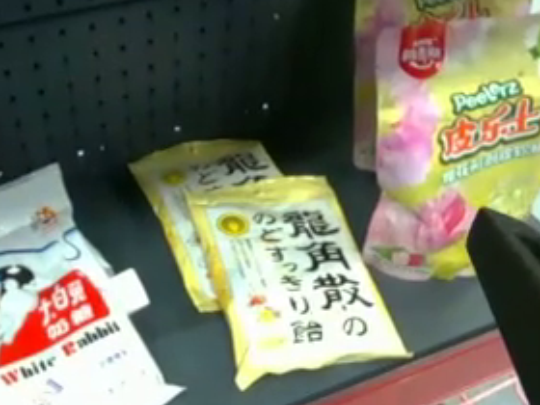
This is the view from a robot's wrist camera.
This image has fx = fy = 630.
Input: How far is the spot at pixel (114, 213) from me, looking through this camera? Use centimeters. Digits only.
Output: 55.3
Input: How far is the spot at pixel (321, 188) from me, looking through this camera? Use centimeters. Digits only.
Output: 58.1
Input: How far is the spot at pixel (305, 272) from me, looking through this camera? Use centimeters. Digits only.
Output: 49.8
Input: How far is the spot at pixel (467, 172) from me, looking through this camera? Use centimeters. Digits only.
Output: 49.5
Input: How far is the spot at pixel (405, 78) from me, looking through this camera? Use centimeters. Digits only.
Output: 45.6
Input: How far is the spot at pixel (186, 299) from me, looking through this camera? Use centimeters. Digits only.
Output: 49.2
